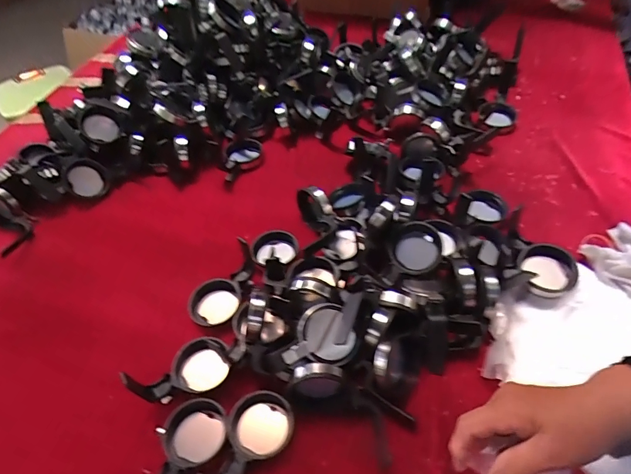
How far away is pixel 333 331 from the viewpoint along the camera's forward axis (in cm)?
47.0

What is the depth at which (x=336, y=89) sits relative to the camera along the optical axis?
2.514 ft

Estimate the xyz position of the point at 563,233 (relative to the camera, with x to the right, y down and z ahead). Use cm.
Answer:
(38.2, -0.5, 62.4)

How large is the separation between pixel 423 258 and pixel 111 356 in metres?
0.44

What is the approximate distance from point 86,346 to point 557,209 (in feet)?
2.37

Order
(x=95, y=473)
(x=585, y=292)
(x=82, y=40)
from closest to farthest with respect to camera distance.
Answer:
(x=95, y=473) → (x=585, y=292) → (x=82, y=40)

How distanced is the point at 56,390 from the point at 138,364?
10.5cm

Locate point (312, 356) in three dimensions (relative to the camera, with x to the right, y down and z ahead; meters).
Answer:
(-0.003, 0.133, 0.452)

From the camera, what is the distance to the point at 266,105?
0.73m

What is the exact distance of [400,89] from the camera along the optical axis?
0.75 meters

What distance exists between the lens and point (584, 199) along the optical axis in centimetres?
64.2

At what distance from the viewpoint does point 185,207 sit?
0.67m

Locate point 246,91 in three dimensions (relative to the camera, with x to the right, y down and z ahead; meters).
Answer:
(-0.131, -0.277, 0.770)

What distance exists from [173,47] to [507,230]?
25.47 inches

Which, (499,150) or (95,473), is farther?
(499,150)

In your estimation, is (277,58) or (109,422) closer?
(109,422)

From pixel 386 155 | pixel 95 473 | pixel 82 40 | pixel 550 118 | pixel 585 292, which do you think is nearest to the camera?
pixel 95 473

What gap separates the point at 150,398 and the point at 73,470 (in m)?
0.12

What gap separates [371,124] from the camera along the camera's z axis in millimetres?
771

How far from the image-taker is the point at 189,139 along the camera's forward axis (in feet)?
2.26

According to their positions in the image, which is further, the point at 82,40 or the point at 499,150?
the point at 82,40

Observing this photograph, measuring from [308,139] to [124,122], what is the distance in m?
0.33

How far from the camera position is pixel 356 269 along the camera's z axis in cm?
54.0
